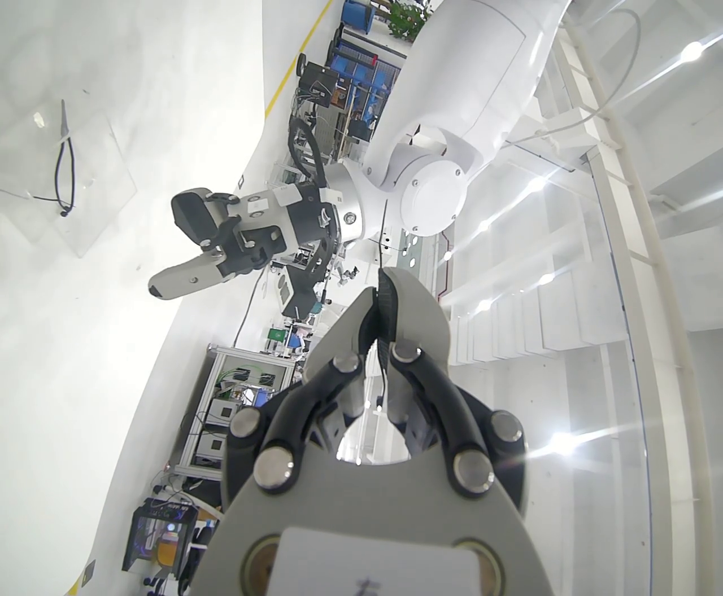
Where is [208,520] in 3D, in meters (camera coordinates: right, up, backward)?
(-1.650, -2.367, -2.515)

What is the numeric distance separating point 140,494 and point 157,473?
0.295m

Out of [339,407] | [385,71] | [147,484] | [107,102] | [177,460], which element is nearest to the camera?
[339,407]

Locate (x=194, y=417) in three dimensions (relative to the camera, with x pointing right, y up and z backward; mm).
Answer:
(-1979, -1472, -2892)

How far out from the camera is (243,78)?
512 millimetres

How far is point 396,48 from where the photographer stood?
4673 millimetres

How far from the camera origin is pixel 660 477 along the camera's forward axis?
1475 millimetres

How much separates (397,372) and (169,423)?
10.478 ft

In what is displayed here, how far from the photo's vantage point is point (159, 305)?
0.459m

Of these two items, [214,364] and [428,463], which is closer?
[428,463]

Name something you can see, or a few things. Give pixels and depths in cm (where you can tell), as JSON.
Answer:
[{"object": "tie", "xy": [380, 249]}, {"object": "plate", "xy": [103, 186], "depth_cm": 26.9}]

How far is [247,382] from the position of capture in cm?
310.6

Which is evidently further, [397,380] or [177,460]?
[177,460]

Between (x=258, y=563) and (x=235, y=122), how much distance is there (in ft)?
2.268

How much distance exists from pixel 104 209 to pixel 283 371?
3.156 m

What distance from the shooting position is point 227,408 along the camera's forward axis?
2942 mm

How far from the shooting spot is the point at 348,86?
447.2 cm

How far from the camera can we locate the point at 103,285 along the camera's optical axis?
31.2cm
